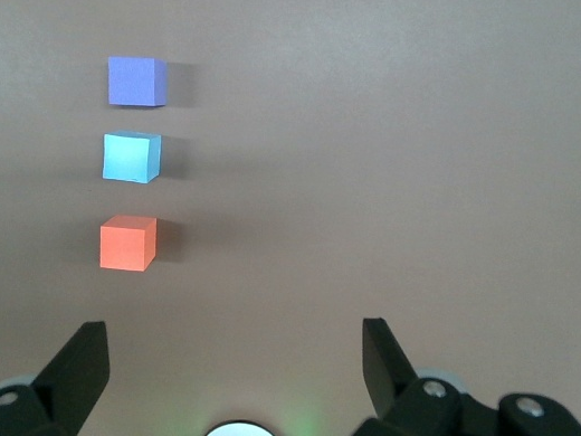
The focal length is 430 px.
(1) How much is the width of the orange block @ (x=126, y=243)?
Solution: 0.078 m
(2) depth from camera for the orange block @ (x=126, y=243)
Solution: 0.587 m
